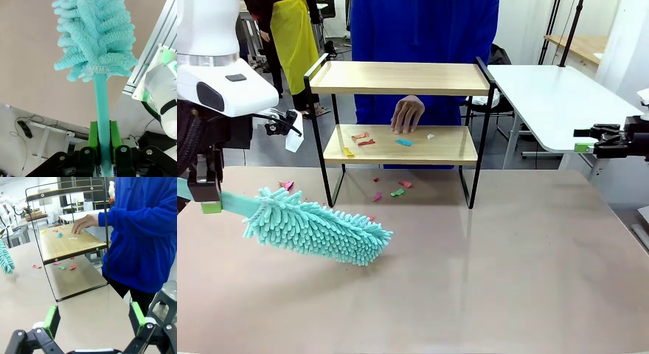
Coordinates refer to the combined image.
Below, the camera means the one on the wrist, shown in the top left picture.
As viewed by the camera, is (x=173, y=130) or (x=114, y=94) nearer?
(x=173, y=130)

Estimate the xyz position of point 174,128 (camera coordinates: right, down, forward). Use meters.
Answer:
(0.224, 0.106, 0.371)

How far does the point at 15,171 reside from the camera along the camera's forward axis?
3.429m

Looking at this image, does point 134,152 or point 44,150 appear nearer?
point 134,152

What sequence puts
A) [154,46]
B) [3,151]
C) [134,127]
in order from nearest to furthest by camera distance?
[154,46]
[134,127]
[3,151]

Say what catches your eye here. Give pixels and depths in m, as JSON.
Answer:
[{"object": "duster handle", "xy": [101, 108], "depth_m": 0.118}]

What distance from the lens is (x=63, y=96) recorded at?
488 millimetres

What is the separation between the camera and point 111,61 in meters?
0.110

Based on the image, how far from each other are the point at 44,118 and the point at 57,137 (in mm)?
367

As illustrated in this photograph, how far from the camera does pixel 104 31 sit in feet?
0.350

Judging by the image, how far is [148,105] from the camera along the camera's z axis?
61.4cm

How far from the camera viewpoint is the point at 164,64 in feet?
1.704

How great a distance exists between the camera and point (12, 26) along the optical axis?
35.8cm

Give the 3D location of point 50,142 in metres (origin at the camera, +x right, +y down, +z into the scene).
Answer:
(-0.560, 0.790, 2.223)

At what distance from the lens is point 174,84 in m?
0.452

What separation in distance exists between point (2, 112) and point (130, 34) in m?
2.266

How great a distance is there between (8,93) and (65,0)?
476 millimetres

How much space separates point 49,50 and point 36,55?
4.2 cm
